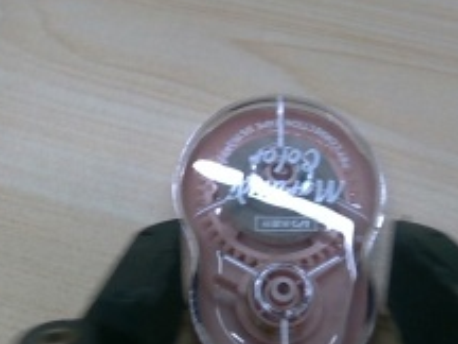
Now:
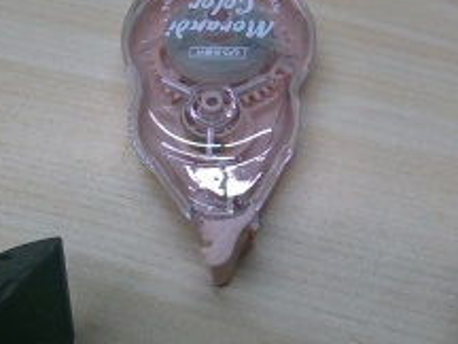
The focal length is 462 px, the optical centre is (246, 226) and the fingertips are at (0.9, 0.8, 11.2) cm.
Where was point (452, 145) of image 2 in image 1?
out of view
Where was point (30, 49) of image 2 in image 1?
[69, 184]
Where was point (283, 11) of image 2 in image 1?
[352, 167]
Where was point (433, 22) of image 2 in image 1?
out of view
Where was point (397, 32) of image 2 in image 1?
out of view
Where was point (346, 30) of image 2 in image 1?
[406, 161]
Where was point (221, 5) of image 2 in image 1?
[285, 159]
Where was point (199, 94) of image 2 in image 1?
[269, 278]
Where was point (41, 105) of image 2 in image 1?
[84, 257]
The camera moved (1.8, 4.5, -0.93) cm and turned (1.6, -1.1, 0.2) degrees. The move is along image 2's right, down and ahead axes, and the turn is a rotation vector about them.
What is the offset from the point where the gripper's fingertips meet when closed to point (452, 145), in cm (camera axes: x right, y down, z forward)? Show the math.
Same point in image 1: out of view, so can't triangulate
Depth ≈ 12.1 cm
Right of the camera = (x − centre x) × depth ÷ focal length = (452 − 246) × 12.1 ÷ 462 = 5.4 cm
Down from the camera = (y − centre y) × depth ÷ focal length = (145 − 226) × 12.1 ÷ 462 = -2.1 cm
Offset = (right, down, depth) − fingertips = (5.4, -2.1, 12.1) − (0.9, 0.8, 11.2) = (4.5, -2.9, 0.9) cm
Between the fingers? no
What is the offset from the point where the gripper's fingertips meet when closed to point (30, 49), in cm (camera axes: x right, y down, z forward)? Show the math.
Same point in image 1: (69, 184)
Lens distortion: small
With the camera's turn undone = (69, 184) rotated by (-1.6, 1.1, -0.2) degrees = (79, 198)
Parallax in y = 198 − 49 = 149 px
Pixels from centre = 198 − 226 = -28 px
Depth = (focal length × move down − pixels from centre × move ahead) ÷ parallax = (462 × 4.5 − (-28) × (-0.93)) ÷ 149 = (2079 − 26.04) ÷ 149 = 2052.96 ÷ 149 = 13.8 cm
Right of the camera = (x − centre x) × depth ÷ focal length = (30 − 246) × 13.8 ÷ 462 = -6.5 cm
Down from the camera = (y − centre y) × depth ÷ focal length = (49 − 226) × 13.8 ÷ 462 = -5.3 cm
Offset = (right, down, depth) − fingertips = (-6.5, -5.3, 13.8) − (0.9, 0.8, 11.2) = (-7.4, -6.1, 2.6) cm
Between the fingers? no
